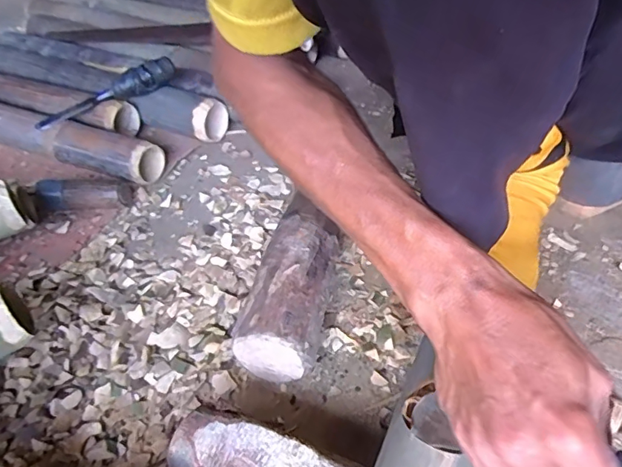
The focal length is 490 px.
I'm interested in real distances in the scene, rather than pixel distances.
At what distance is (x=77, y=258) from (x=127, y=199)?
0.307 ft

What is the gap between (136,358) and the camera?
0.465 meters

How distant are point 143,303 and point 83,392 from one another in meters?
0.103

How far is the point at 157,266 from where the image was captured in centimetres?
54.7

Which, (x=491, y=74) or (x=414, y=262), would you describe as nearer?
(x=491, y=74)

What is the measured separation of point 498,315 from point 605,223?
16.08 inches

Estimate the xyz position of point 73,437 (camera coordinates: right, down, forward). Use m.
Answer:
(-0.199, 0.172, 0.410)

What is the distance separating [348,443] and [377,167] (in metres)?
0.244

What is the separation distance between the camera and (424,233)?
10.21 inches

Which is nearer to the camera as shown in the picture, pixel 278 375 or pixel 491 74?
pixel 491 74

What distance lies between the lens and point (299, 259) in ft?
1.492

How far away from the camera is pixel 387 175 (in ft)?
0.927

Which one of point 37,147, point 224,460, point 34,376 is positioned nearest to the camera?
point 224,460

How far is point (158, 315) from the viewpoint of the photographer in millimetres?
499

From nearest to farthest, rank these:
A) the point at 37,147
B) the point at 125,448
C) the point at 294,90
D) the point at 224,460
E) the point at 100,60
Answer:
the point at 294,90, the point at 224,460, the point at 125,448, the point at 37,147, the point at 100,60

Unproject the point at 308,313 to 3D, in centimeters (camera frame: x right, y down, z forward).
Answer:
(-0.2, 7.0, 42.9)

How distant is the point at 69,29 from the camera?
872mm

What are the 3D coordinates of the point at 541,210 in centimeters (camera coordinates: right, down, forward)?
(19.5, -1.9, 41.2)

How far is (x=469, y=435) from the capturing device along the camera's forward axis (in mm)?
234

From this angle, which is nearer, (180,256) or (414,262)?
(414,262)

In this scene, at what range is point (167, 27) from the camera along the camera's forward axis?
84.5 cm

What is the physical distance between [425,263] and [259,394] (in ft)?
0.809

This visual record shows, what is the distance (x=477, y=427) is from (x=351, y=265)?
0.316m
